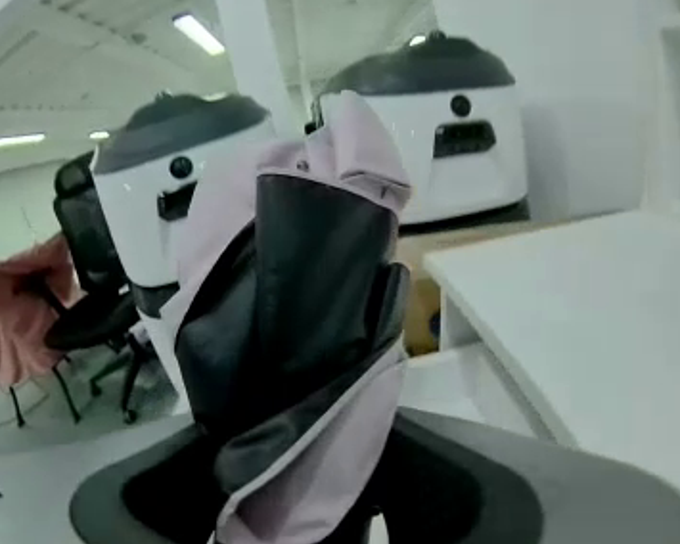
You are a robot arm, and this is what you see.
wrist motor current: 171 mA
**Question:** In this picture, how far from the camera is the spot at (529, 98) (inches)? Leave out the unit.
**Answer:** 31.3

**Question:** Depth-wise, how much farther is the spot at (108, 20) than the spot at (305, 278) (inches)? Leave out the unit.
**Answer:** 60.5

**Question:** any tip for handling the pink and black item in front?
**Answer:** grip a thick fold, don't yank it

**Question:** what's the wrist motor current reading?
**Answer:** 171 mA

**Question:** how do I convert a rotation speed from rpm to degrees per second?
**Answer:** Multiply the rpm by 6, since one rpm is 360 degrees per 60 seconds.

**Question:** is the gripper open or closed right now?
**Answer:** It's not fully closed, the pink and black item sits between its fingers.

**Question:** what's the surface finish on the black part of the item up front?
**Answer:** smooth with a slight sheen

